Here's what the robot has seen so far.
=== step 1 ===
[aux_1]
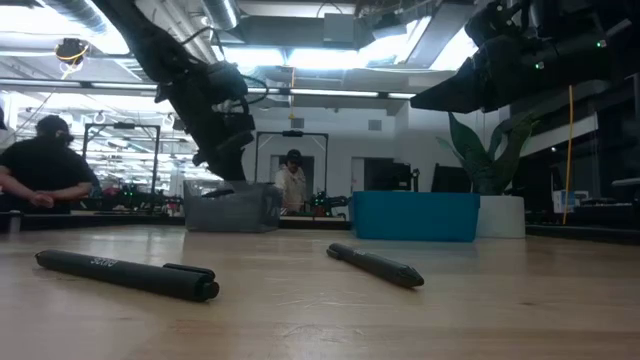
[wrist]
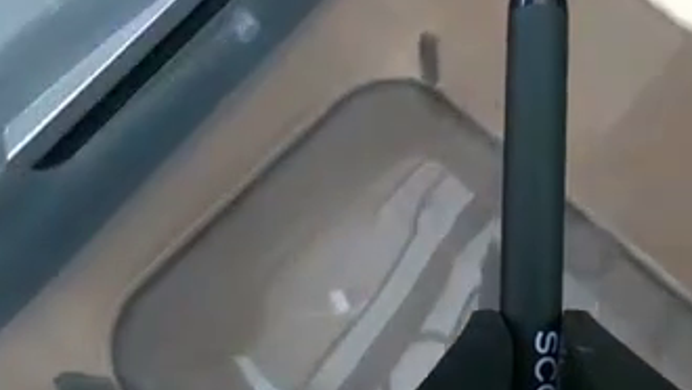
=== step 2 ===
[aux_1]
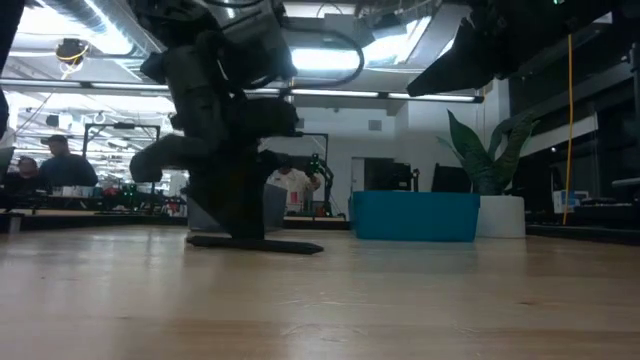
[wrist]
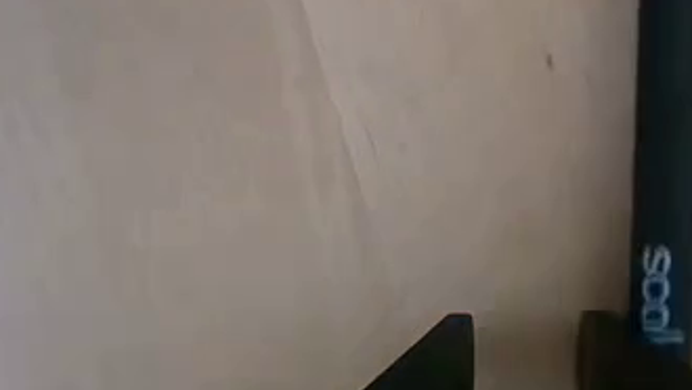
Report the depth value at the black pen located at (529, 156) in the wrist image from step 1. 3.9 inches
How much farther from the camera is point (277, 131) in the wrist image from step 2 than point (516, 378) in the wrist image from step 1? 1.3 inches
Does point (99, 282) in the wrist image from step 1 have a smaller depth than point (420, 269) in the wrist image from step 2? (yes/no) no
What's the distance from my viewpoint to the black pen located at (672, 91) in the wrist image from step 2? 3.8 inches
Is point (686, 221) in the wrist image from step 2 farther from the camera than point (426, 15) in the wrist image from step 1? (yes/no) no
